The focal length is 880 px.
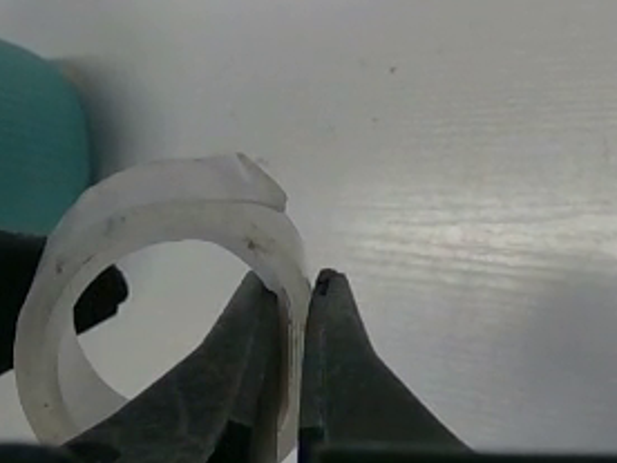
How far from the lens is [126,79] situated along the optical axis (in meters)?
0.469

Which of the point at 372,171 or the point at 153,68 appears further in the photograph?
the point at 153,68

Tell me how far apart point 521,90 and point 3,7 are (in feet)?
1.131

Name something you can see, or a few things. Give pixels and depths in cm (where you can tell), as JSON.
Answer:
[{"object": "organizer", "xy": [12, 135], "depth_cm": 40.9}, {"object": "clear tape ring", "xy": [168, 197]}]

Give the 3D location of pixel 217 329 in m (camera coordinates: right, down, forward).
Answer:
(-0.012, 0.013, 0.116)

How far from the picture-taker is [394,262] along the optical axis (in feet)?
1.203

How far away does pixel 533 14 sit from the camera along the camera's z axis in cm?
34.4

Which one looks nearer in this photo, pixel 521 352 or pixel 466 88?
pixel 521 352

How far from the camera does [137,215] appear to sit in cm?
13.1

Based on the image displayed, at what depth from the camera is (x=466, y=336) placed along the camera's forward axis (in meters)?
0.345

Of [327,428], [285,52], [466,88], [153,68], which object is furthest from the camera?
[153,68]

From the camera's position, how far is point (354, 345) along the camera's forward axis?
0.357 ft

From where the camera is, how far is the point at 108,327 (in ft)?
1.496

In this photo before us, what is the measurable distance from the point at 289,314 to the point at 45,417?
47mm

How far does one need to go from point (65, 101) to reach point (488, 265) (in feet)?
0.773

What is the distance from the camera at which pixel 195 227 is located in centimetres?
13.0

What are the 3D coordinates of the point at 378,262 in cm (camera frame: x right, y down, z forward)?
(3.0, 1.3, 37.1)

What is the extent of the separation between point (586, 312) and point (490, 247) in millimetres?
45
